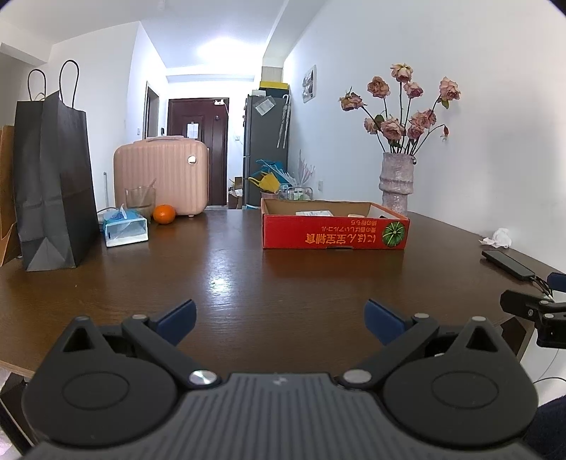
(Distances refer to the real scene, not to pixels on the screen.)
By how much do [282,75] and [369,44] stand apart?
8.597 feet

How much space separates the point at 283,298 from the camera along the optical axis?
34.7cm

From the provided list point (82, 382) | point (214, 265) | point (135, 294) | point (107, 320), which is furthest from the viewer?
point (214, 265)

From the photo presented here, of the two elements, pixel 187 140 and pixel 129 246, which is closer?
pixel 129 246

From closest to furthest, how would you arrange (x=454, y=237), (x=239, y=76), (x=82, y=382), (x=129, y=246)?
(x=82, y=382) → (x=129, y=246) → (x=454, y=237) → (x=239, y=76)

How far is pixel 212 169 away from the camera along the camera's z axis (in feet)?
15.94

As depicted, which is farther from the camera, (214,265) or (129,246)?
(129,246)

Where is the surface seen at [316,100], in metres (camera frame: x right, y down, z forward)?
(0.333, -1.300, 2.301)

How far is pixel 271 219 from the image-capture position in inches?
20.27

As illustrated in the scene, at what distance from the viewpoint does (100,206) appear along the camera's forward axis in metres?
2.49

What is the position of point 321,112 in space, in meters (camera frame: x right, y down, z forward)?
(0.363, -1.111, 2.191)

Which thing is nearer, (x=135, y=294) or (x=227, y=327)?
(x=227, y=327)

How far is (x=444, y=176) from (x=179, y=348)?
1067mm

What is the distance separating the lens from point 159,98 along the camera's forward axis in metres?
3.74

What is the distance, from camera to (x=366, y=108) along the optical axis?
57.36 inches

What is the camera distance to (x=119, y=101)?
7.359 ft

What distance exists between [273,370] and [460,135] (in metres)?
1.02

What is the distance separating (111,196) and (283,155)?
223.1 centimetres

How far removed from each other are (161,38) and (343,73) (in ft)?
9.24

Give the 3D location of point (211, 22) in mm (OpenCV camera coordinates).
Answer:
(-879, -2669, 2421)

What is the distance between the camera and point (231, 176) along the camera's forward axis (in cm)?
492.5

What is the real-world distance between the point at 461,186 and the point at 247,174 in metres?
2.83

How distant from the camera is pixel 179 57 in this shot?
11.215 ft
